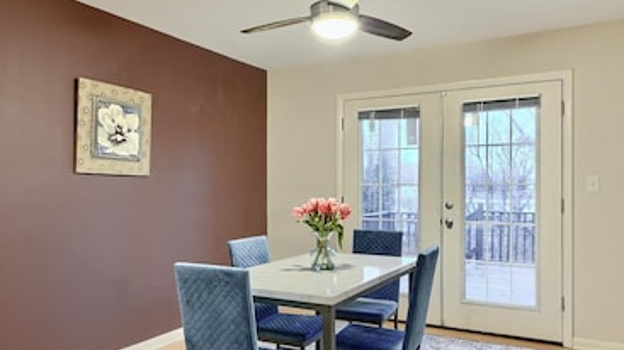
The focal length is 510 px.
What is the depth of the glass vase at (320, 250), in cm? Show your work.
Endpoints: (322, 233), (322, 270)
Real span ~ 20.4 cm
Span in the image = 270 - 233 = 37 px
Depth = focal length * real span / span in the image = 510 * 20.4 / 37 = 281.2 cm
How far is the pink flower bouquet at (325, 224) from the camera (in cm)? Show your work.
Endpoints: (293, 210), (344, 234)
Real span ~ 30.5 cm
Span in the image = sqrt((344 - 293)**2 + (234 - 210)**2) = 56 px
Depth = focal length * real span / span in the image = 510 * 30.5 / 56 = 277.8 cm
